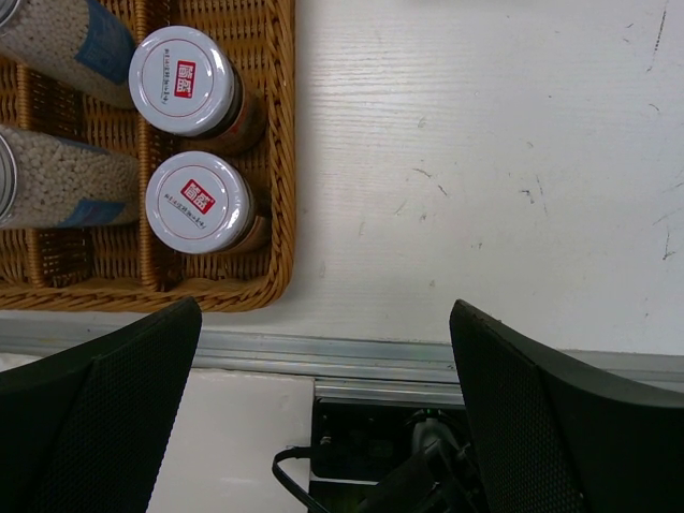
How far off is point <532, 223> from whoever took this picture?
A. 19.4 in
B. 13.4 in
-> B. 13.4 in
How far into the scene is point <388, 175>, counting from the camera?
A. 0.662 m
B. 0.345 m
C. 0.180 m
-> B. 0.345 m
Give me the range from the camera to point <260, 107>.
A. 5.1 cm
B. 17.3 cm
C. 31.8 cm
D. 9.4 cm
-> C. 31.8 cm
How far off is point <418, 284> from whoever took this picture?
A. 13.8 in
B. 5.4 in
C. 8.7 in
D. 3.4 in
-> A. 13.8 in
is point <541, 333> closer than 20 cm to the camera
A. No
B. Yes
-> A. No
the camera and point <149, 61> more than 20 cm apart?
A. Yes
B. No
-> A. Yes
